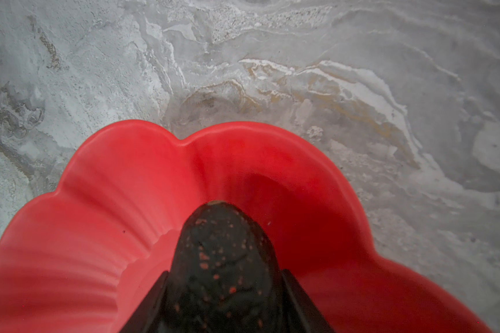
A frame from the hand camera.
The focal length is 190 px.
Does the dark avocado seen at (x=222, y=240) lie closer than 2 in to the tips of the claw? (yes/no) Yes.
